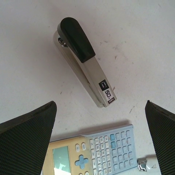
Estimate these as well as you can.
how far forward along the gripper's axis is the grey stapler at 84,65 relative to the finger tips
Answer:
8 cm
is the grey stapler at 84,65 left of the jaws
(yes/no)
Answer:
Yes
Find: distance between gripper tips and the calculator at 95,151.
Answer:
12 cm
